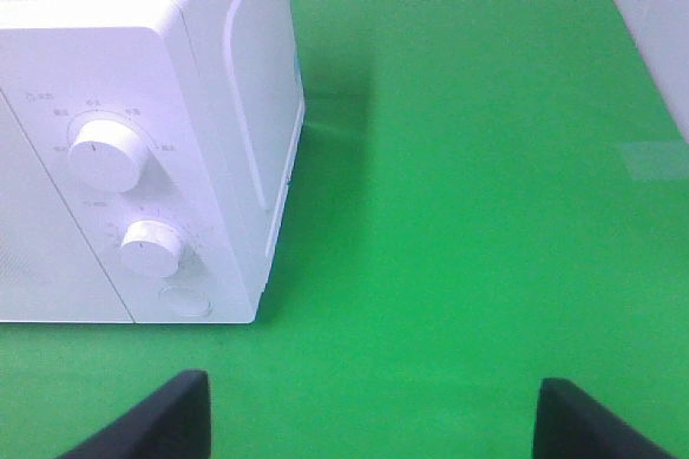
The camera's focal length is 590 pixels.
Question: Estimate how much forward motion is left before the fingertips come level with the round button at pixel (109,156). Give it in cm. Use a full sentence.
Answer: The fingertips would come level with the round button at pixel (109,156) after a forward move of 20.5 centimetres.

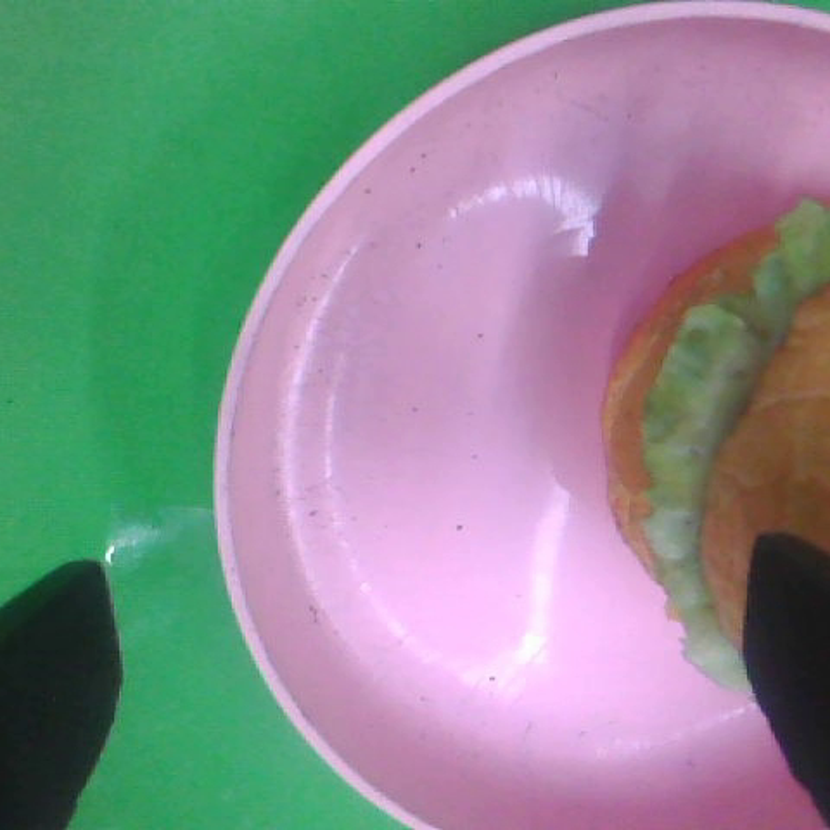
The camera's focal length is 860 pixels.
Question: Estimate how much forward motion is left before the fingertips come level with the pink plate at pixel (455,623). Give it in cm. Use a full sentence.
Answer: The fingertips would come level with the pink plate at pixel (455,623) after a forward move of 8.6 centimetres.

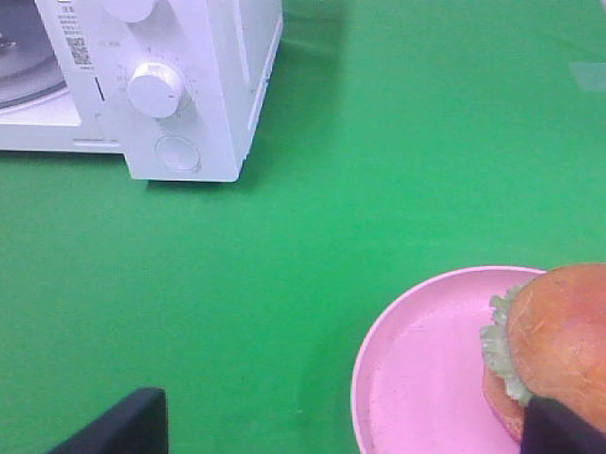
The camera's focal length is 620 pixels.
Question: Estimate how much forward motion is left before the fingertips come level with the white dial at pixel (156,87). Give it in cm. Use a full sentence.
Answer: The fingertips would come level with the white dial at pixel (156,87) after a forward move of 35.7 centimetres.

